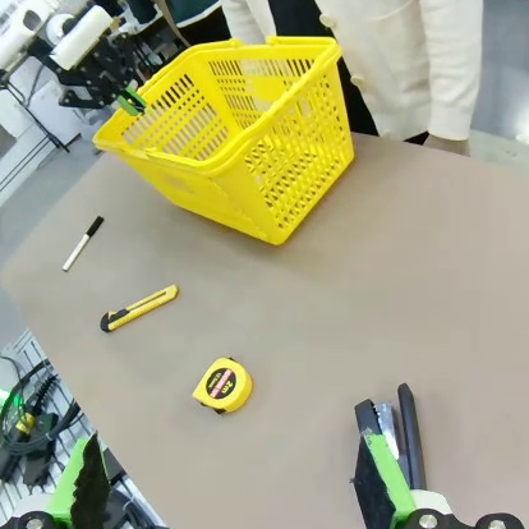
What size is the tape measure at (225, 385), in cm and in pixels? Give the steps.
Physical span ≈ 5.6 cm
Edges: (212, 407), (239, 365)
Apparent span = √((239 − 212)² + (407 − 365)²) = 50 px
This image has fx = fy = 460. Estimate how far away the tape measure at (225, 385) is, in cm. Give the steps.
Distance from the camera = focal length × physical span ÷ apparent span = 460 × 5.6 ÷ 50 = 51.5 cm
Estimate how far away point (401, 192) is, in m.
0.569
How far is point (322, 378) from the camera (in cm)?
48.5
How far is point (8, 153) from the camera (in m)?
4.019
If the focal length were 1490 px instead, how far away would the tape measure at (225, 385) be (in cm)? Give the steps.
Distance from the camera = focal length × physical span ÷ apparent span = 1490 × 5.6 ÷ 50 = 166.9 cm
